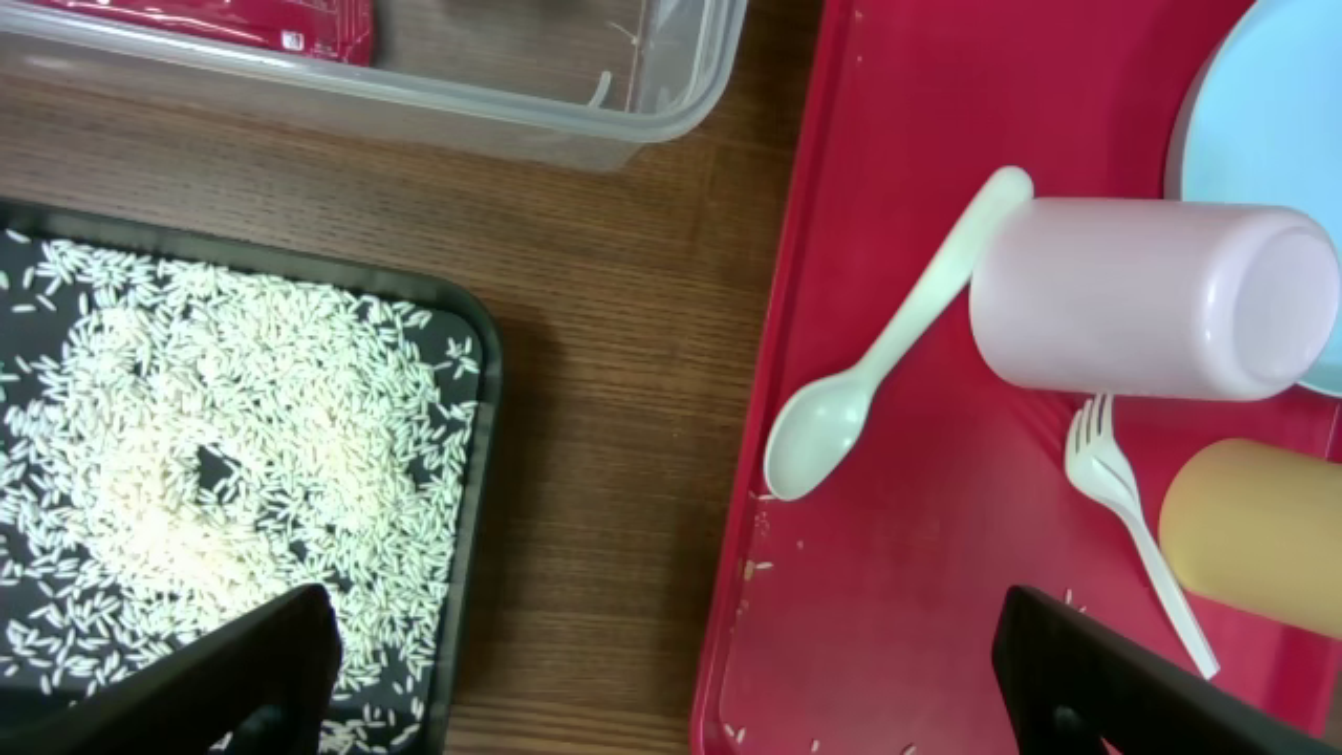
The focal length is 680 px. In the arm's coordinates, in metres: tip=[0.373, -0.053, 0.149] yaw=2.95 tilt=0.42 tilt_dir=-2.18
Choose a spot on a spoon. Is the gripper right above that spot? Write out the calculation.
Spoon: pixel (823, 418)
Where the gripper would land: (592, 439)
Gap right in the picture ≈ 0.087 m
Gap up in the picture ≈ 0.008 m
Picture right, in the arm's axes = (cos(yaw), sin(yaw)) = (cos(2.95), sin(2.95)) = (-0.982, 0.190)
Picture up, in the arm's axes = (-sin(yaw), cos(yaw)) = (-0.190, -0.982)
Move = gap right × picture right + gap up × picture up = 0.087 × (-0.982, 0.190) + 0.008 × (-0.190, -0.982) = (-0.087, 0.009) m
New position = tip + move = (0.373, -0.053) + (-0.087, 0.009) = (0.286, -0.044) m
Length of the move = √((-0.087)² + 0.009²) = 0.087 m
Lined up (within 0.02 m)? 0.087 ≥ 0.02, so no
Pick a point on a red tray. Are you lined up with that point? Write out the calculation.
Red tray: pixel (961, 84)
Where the gripper would land: (592, 439)
Gap right in the picture ≈ 0.143 m
Gap up in the picture ≈ 0.139 m
Picture right, in the arm's axes = (cos(yaw), sin(yaw)) = (cos(2.95), sin(2.95)) = (-0.982, 0.190)
Picture up, in the arm's axes = (-sin(yaw), cos(yaw)) = (-0.190, -0.982)
Move = gap right × picture right + gap up × picture up = 0.143 × (-0.982, 0.190) + 0.139 × (-0.190, -0.982) = (-0.167, -0.109) m
New position = tip + move = (0.373, -0.053) + (-0.167, -0.109) = (0.206, -0.162) m
Length of the move = √((-0.167)² + (-0.109)²) = 0.199 m
Lined up (within 0.02 m)? 0.199 ≥ 0.02, so no
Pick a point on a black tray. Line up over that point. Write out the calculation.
Black tray: pixel (38, 221)
Where the gripper would land: (592, 439)
Gap right in the picture ≈ -0.173 m
Gap up in the picture ≈ 0.073 m
Picture right, in the arm's axes = (cos(yaw), sin(yaw)) = (cos(2.95), sin(2.95)) = (-0.982, 0.190)
Picture up, in the arm's axes = (-sin(yaw), cos(yaw)) = (-0.190, -0.982)
Move = gap right × picture right + gap up × picture up = -0.173 × (-0.982, 0.190) + 0.073 × (-0.190, -0.982) = (0.156, -0.105) m
New position = tip + move = (0.373, -0.053) + (0.156, -0.105) = (0.529, -0.158) m
Length of the move = √(0.156² + (-0.105)²) = 0.188 m
Lined up before moving (within 0.02 m)? 0.188 ≥ 0.02, so no
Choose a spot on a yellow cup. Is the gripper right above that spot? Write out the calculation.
Yellow cup: pixel (1250, 514)
Where the gripper would land: (592, 439)
Gap right in the picture ≈ 0.261 m
Gap up in the picture ≈ -0.031 m
Picture right, in the arm's axes = (cos(yaw), sin(yaw)) = (cos(2.95), sin(2.95)) = (-0.982, 0.190)
Picture up, in the arm's axes = (-sin(yaw), cos(yaw)) = (-0.190, -0.982)
Move = gap right × picture right + gap up × picture up = 0.261 × (-0.982, 0.190) + (-0.031) × (-0.190, -0.982) = (-0.250, 0.080) m
New position = tip + move = (0.373, -0.053) + (-0.250, 0.080) = (0.123, 0.027) m
Length of the move = √((-0.250)² + 0.080²) = 0.262 m
Lined up (within 0.02 m)? 0.262 ≥ 0.02, so no
